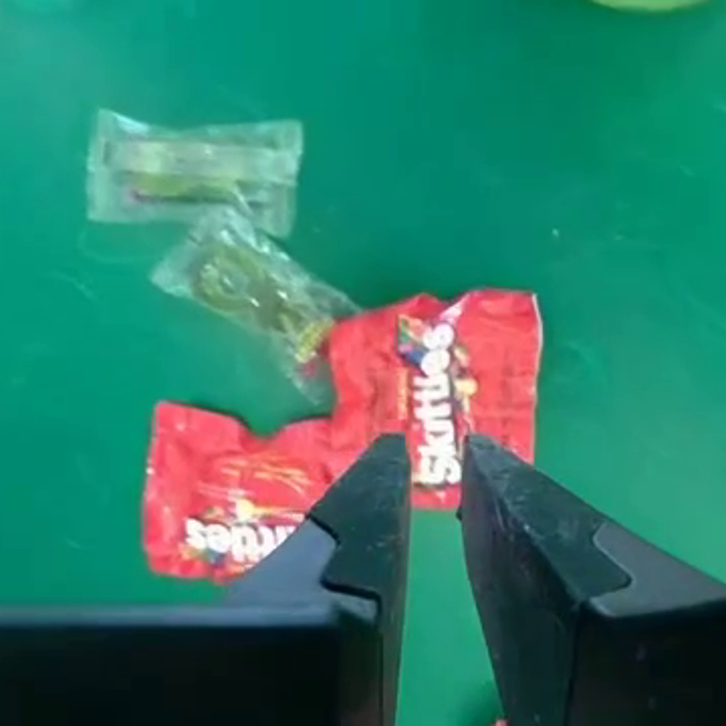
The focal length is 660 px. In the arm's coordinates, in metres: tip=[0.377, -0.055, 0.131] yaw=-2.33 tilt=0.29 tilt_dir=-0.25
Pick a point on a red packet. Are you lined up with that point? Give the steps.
Red packet: at (436, 361)
Going straight down, the gripper lands at: (465, 374)
Gap right in the picture: about -0.010 m
Gap up in the picture: about 0.005 m
Picture right, in the arm's axes = (cos(yaw), sin(yaw)) = (cos(-2.33), sin(-2.33)) = (-0.688, -0.725)
Picture up, in the arm's axes = (-sin(yaw), cos(yaw)) = (0.725, -0.688)
Move = gap right * picture right + gap up * picture up = -0.010 * (-0.688, -0.725) + 0.005 * (0.725, -0.688) = (0.011, 0.004) m
Goal = tip + move = (0.377, -0.055) + (0.011, 0.004) = (0.388, -0.051) m
Length of the move = sqrt(0.011^2 + 0.004^2) = 0.012 m
Lined up (within 0.02 m)? 0.012 < 0.02, so yes
